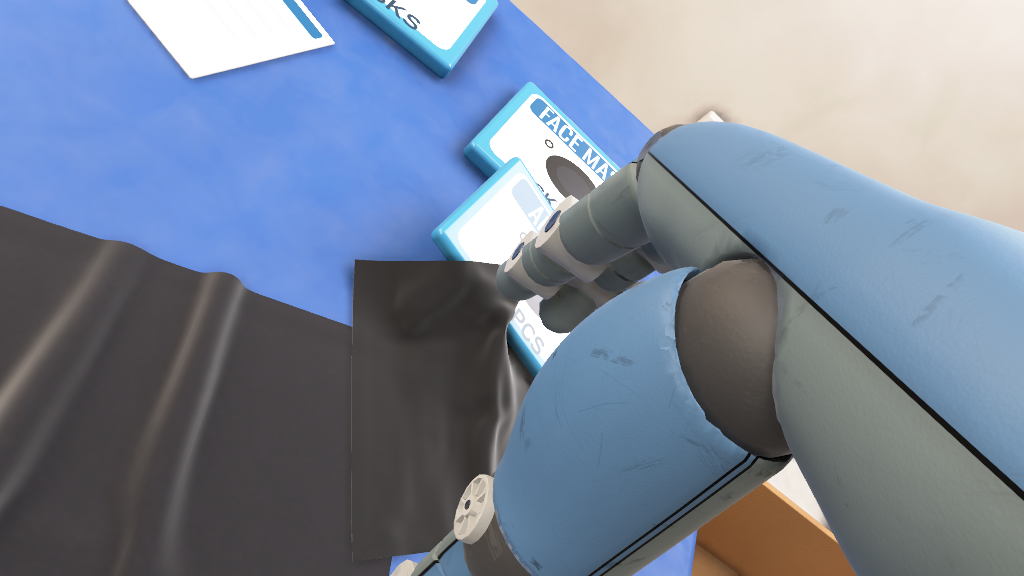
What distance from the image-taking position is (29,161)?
1.285 ft

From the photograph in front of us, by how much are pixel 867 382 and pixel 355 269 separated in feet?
1.429

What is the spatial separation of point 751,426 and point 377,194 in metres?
0.470

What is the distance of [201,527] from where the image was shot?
358mm

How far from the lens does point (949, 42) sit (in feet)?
5.730

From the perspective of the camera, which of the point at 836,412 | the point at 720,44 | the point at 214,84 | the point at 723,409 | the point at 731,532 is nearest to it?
the point at 836,412

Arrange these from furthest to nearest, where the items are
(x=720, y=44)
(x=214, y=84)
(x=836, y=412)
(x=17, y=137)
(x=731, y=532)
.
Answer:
(x=720, y=44)
(x=731, y=532)
(x=214, y=84)
(x=17, y=137)
(x=836, y=412)

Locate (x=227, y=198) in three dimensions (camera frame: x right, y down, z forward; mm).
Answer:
(-210, -66, 457)

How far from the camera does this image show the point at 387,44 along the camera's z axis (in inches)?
24.86

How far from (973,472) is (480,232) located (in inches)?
17.53

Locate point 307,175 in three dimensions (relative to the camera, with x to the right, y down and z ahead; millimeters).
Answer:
(-167, -92, 506)

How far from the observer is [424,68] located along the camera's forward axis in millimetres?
648

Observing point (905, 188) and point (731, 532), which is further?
point (905, 188)

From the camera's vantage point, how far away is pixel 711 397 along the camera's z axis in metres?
0.111

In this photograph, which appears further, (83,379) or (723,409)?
(83,379)

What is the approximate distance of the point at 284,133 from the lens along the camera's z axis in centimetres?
51.2

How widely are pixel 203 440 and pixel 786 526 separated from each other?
132.3cm

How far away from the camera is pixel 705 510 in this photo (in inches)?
4.79

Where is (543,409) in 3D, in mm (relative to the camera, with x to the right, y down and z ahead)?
(7, 26, 132)

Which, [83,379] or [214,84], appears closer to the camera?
[83,379]

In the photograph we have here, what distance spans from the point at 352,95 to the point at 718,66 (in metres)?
1.729

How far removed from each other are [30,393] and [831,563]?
155.0 centimetres

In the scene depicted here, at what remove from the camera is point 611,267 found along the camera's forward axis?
11.72 inches
